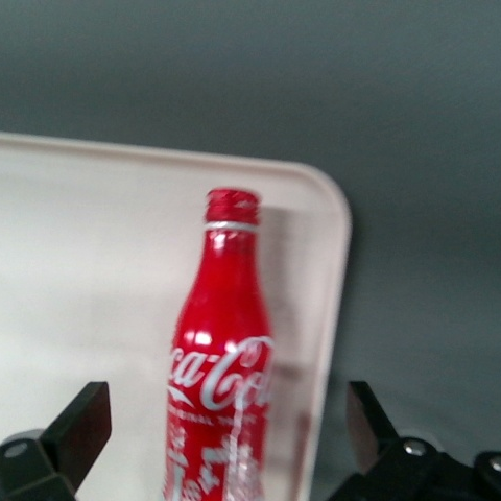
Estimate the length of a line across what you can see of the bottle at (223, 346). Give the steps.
Physical size ≈ 5.0 cm
Opposite edges: (173, 342), (271, 350)
Size in the image = sqrt((271 - 173)^2 + (350 - 342)^2) = 98 px
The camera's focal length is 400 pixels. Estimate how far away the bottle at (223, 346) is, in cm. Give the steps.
Distance from the camera = focal length * physical size / size in the image = 400 * 5.0 / 98 = 20.4 cm
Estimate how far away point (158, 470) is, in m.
0.239
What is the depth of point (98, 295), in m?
0.253
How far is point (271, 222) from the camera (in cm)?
23.8
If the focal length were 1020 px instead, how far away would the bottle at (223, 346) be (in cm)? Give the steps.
Distance from the camera = focal length * physical size / size in the image = 1020 * 5.0 / 98 = 52.0 cm
